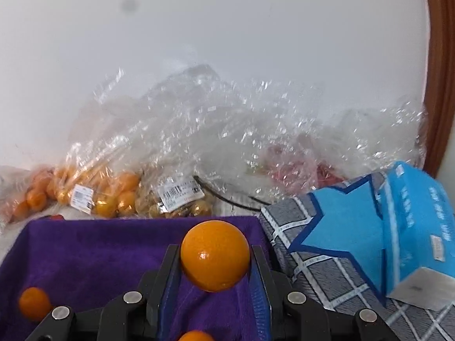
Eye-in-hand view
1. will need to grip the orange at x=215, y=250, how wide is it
Just about 1.2 inches.
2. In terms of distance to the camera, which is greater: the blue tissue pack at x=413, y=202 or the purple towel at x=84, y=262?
The purple towel sits farther back.
